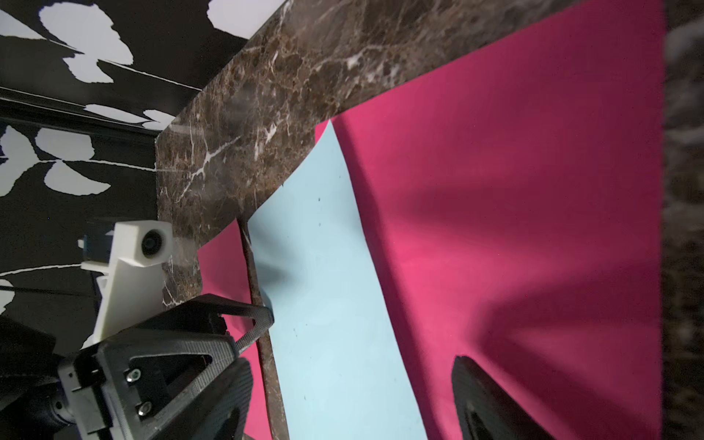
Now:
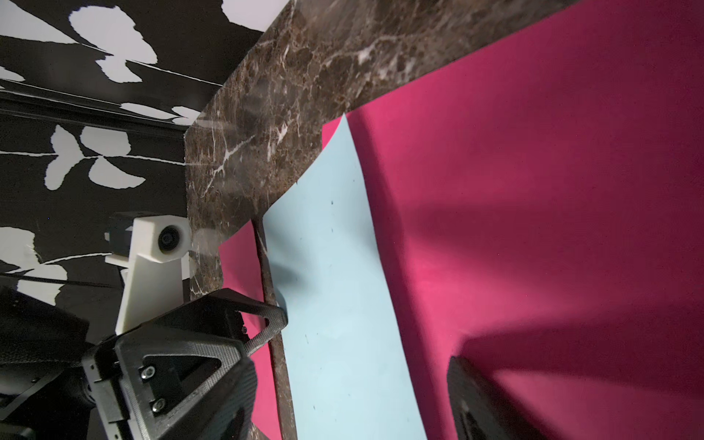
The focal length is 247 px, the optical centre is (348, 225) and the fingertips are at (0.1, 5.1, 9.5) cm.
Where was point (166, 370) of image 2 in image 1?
[152, 373]
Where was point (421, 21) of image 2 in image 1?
[404, 34]
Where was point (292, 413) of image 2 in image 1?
[282, 407]
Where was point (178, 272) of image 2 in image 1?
[159, 277]
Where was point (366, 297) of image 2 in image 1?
[355, 284]
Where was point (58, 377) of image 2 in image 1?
[21, 396]
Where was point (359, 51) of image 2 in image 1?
[348, 58]
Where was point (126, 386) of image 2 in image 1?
[110, 391]
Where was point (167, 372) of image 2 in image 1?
[153, 375]
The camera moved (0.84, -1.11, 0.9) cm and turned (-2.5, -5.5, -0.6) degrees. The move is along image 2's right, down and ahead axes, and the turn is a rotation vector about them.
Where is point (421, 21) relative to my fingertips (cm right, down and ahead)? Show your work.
In image 1: (404, 34)
Lens distortion: small
With the camera's turn undone = (404, 34) rotated by (2.5, 5.5, 0.6) degrees = (434, 11)
Parallax in x = 434 - 421 = 13 px
Pixels from centre = 434 - 348 = 86 px
Depth = (focal length * move right - pixels from centre * move ahead) / parallax = (247 * 0.84 - 86 * 0.9) / 13 = (207.48 - 77.4) / 13 = 130.08 / 13 = 10.0 cm
Right of the camera: about 3.0 cm
Down from the camera: about -7.7 cm
Offset = (right, down, depth) - fingertips = (3.0, -7.7, 10.0) - (0.1, 5.1, 9.5) = (2.9, -12.8, 0.5) cm
Between the fingers? no
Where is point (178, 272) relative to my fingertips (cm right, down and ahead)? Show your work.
In image 1: (159, 277)
Lens distortion: small
With the camera's turn undone = (159, 277) rotated by (2.5, 5.5, 0.6) degrees = (195, 261)
Parallax in x = 195 - 178 = 17 px
Pixels from centre = 195 - 348 = -153 px
Depth = (focal length * move right - pixels from centre * move ahead) / parallax = (247 * 0.84 - (-153) * 0.9) / 17 = (207.48 - (-137.7)) / 17 = 345.18 / 17 = 20.3 cm
Right of the camera: about -13.9 cm
Down from the camera: about 3.6 cm
Offset = (right, down, depth) - fingertips = (-13.9, 3.6, 20.3) - (0.1, 5.1, 9.5) = (-14.0, -1.5, 10.8) cm
Between the fingers? no
